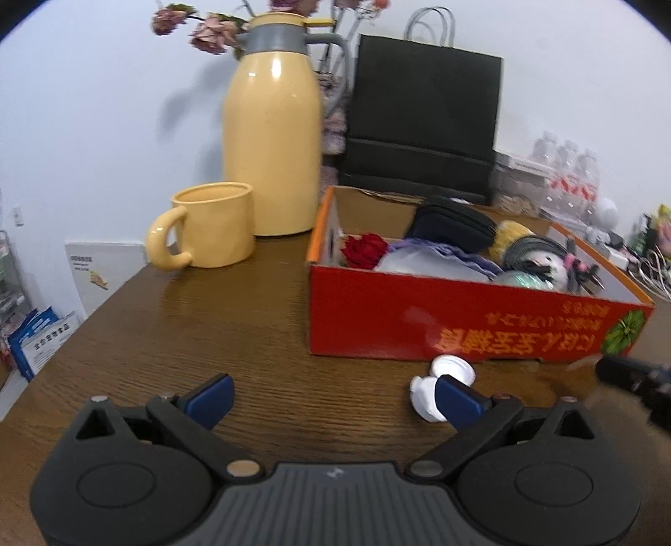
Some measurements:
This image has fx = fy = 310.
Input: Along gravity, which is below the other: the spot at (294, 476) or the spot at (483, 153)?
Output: the spot at (294, 476)
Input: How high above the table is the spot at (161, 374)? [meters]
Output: roughly 0.000 m
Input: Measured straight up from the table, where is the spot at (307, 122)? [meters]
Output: roughly 0.150 m
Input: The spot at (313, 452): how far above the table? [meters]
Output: roughly 0.000 m
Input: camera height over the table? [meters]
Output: roughly 0.150 m
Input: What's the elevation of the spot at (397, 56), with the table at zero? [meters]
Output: roughly 0.282 m
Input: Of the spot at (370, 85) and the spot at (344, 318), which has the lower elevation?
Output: the spot at (344, 318)
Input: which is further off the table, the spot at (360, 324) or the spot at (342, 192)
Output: the spot at (342, 192)
